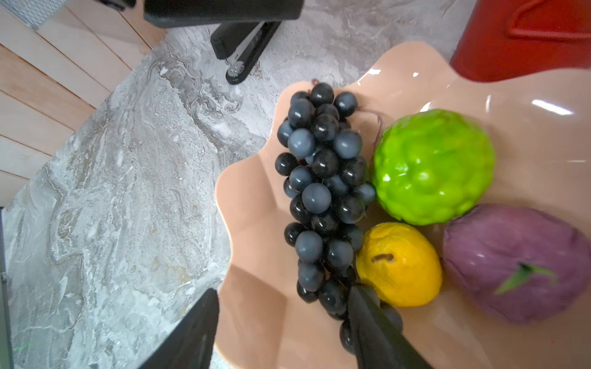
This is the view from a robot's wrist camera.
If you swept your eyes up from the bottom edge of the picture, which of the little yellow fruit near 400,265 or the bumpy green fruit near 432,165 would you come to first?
the little yellow fruit
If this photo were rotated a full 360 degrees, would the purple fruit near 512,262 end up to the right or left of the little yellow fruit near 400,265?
right
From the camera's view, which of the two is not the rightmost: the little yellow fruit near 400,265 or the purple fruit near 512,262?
the little yellow fruit
